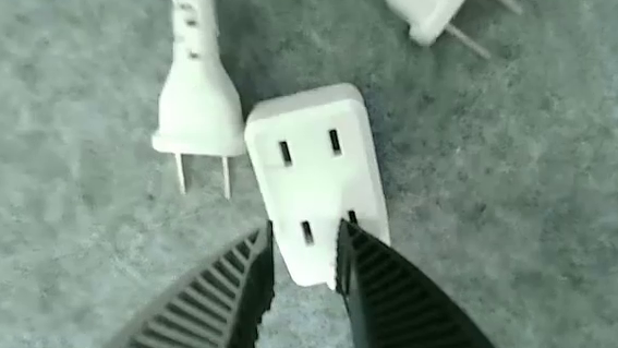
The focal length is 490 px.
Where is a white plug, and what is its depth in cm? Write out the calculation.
Location: (202, 123)
Endpoints: (164, 87), (238, 96)
Size in pixels = √((238 − 164)² + (96 − 87)²) = 75 px
True size ≈ 1.8 cm
Distance from the camera = focal length × true size ÷ size in pixels = 490 × 1.8 ÷ 75 = 11.8 cm
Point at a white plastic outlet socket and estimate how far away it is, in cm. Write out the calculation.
Location: (307, 140)
Endpoints: (265, 202), (378, 174)
Size in pixels = √((378 − 265)² + (202 − 174)²) = 116 px
True size ≈ 3.0 cm
Distance from the camera = focal length × true size ÷ size in pixels = 490 × 3.0 ÷ 116 = 12.7 cm
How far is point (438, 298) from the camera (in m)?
0.098
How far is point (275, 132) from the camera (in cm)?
12.1
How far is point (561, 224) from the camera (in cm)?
14.5
